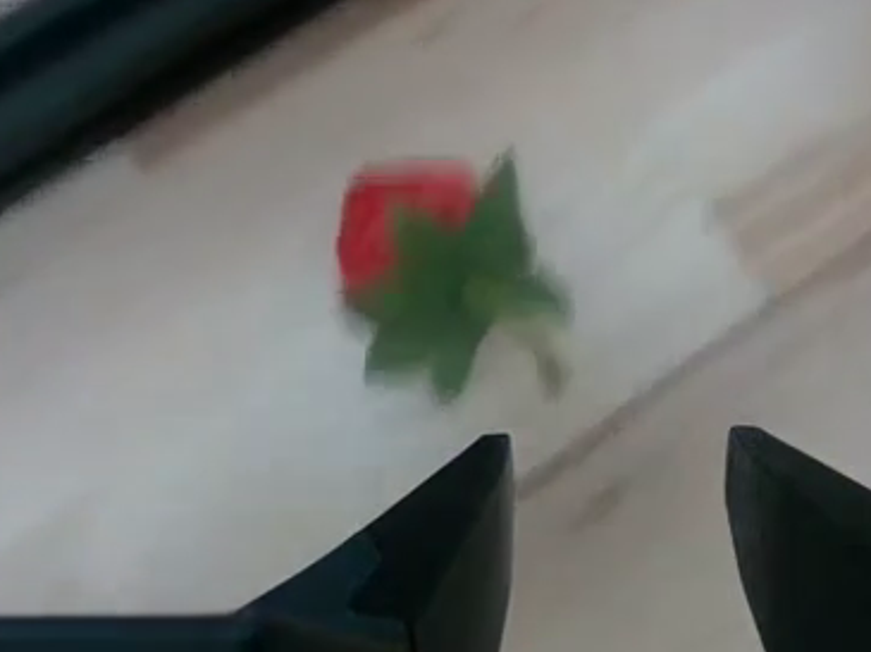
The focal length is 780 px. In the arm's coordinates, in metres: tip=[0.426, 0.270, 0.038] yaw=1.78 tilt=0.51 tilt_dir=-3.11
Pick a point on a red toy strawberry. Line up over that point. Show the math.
Red toy strawberry: pixel (445, 283)
Spot straight below the gripper: (581, 460)
Gap right in the image: about -0.026 m
Gap up in the image: about 0.033 m
Image right, in the arm's axes = (cos(yaw), sin(yaw)) = (cos(1.78), sin(1.78)) = (-0.208, 0.978)
Image up, in the arm's axes = (-sin(yaw), cos(yaw)) = (-0.978, -0.208)
Move = gap right * image right + gap up * image up = -0.026 * (-0.208, 0.978) + 0.033 * (-0.978, -0.208) = (-0.027, -0.032) m
Target = tip + move = (0.426, 0.270) + (-0.027, -0.032) = (0.399, 0.238) m
Distance to move = sqrt((-0.027)^2 + (-0.032)^2) = 0.042 m
Lined up before moving (within 0.02 m)? 0.042 >= 0.02, so no
